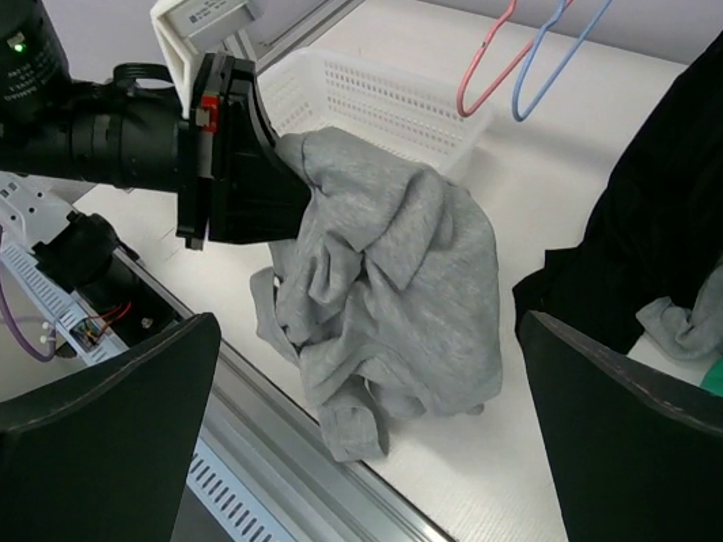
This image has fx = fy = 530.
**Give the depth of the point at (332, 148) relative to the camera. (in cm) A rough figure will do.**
about 32 cm

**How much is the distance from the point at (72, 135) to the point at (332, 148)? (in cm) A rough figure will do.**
about 14 cm

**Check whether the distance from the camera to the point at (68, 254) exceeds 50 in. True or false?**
false

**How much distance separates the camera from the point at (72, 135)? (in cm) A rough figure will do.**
about 28 cm

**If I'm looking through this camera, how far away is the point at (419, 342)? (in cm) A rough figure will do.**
about 36 cm

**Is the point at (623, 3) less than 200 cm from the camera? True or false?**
true

